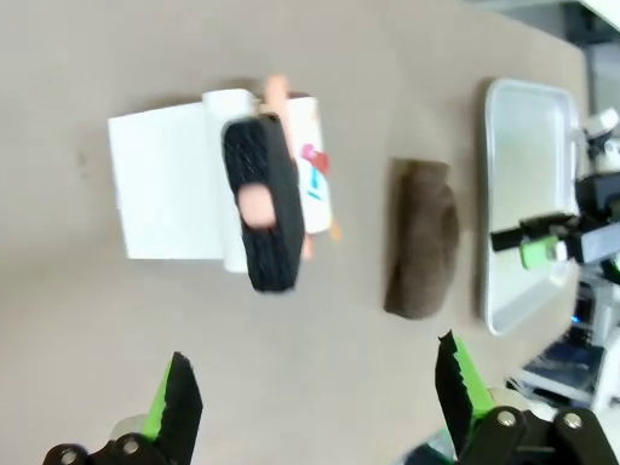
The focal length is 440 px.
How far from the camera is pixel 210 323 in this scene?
0.354 m

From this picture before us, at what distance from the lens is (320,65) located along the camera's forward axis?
382 millimetres

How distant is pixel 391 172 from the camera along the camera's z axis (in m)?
0.454

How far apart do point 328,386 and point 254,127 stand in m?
0.338

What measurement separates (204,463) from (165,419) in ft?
1.033

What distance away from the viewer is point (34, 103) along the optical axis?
24.9 cm

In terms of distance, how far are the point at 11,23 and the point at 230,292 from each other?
275 mm

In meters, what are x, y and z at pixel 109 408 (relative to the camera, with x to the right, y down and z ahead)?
(-0.162, 0.141, 0.307)

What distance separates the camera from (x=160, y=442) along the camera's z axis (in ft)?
0.320

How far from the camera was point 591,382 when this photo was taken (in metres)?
1.881

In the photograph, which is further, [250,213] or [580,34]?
[580,34]

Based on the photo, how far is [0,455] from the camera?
9.89 inches

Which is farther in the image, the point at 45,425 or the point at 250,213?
the point at 45,425

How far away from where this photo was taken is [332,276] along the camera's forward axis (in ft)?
1.397

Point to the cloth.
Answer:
(420, 239)

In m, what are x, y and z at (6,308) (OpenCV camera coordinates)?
(-0.215, 0.052, 0.255)

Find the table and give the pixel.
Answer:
[32,55]

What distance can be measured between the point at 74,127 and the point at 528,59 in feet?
2.129

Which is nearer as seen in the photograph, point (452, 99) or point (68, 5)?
point (68, 5)
